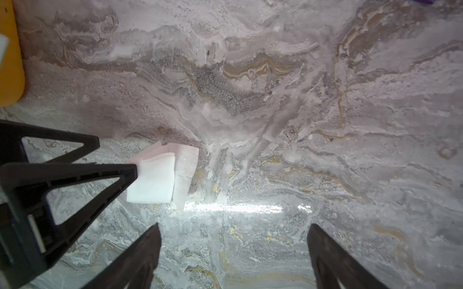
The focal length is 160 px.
- jaw tip to the wipe at column 155, row 180 distance: 4.7 in
